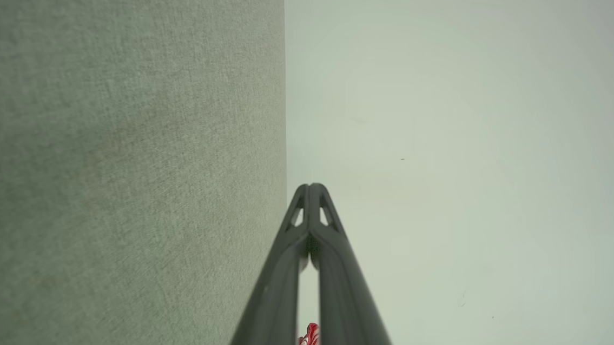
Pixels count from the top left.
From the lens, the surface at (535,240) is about 16.4 inches away.
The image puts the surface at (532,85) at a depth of 14.1 inches.
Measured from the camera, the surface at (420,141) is 15.6 inches away.
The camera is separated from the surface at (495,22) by 14.3 inches.
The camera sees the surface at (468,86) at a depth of 14.6 inches.
